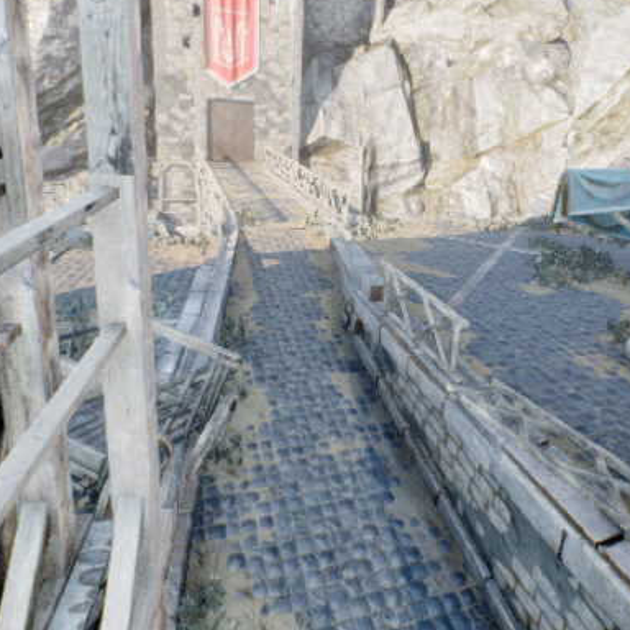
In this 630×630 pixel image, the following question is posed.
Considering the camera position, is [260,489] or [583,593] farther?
[260,489]

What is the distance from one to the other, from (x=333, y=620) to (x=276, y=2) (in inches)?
1305

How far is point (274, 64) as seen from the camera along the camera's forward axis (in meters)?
32.1

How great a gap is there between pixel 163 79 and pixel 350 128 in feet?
40.2

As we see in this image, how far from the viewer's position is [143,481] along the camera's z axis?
3.89m

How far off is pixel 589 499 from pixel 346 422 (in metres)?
5.01

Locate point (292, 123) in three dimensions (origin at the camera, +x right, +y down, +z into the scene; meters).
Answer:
(-1.43, -12.90, 33.80)

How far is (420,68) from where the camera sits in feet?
112

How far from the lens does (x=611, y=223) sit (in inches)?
501

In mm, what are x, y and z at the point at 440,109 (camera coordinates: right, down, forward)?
(8563, -14072, 33435)

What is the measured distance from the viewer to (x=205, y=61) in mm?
31046

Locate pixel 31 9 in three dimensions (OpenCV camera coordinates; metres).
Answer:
(-15.72, -17.16, 28.39)

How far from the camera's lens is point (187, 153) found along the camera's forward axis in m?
33.1

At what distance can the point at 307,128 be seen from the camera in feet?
115

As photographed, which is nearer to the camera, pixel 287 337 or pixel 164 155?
pixel 287 337

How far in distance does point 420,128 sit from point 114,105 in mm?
34181

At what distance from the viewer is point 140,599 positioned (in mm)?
3967

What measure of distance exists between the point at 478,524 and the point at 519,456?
1655 mm

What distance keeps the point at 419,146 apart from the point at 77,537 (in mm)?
32902

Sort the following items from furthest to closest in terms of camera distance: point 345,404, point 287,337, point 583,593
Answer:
point 287,337, point 345,404, point 583,593

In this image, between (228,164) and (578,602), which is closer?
(578,602)

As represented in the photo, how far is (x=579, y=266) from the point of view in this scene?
14479 mm

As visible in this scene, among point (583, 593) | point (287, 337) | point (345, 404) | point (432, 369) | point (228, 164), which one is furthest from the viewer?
point (228, 164)
